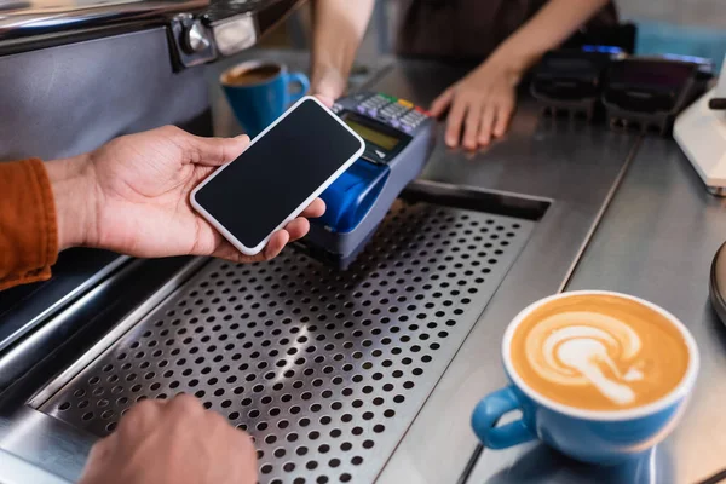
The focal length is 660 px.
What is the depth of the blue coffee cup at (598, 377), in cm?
40.5
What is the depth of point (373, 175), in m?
0.68
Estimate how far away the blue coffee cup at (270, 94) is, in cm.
92.7
